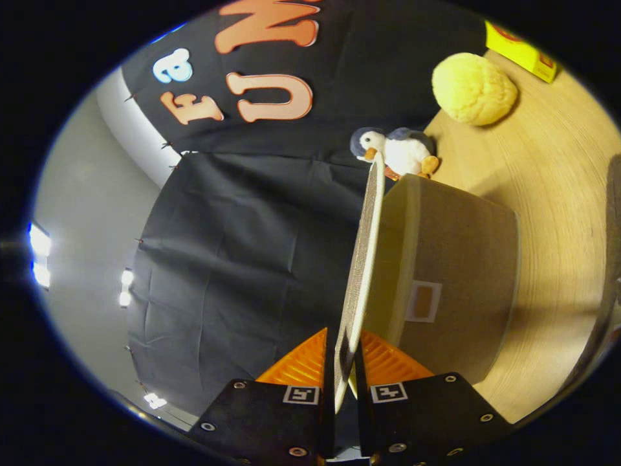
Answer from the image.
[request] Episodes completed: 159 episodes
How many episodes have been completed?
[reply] 159 episodes
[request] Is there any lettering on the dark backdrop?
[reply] Yes, there are large letters on the dark backdrop.
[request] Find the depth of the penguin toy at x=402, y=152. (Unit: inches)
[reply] 17.2 inches.
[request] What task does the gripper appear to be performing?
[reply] The gripper appears to be opening or closing the lid of a storage box.
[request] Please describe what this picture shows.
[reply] A gripper with orange fingers holds the edge of a panel at a fabric box on a wooden table, with a plush penguin, a fluffy yellow object and a dark backdrop beyond.
